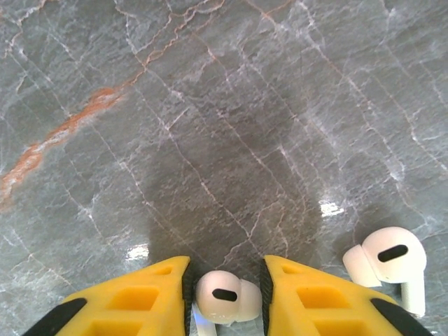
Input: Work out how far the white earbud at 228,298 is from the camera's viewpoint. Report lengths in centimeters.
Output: 8.5
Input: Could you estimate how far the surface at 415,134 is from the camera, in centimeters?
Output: 8.1
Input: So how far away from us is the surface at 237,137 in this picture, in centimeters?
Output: 8.4
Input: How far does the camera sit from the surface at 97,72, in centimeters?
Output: 8.3
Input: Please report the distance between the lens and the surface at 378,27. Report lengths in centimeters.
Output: 7.6
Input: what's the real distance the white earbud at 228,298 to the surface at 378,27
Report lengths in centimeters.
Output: 9.1
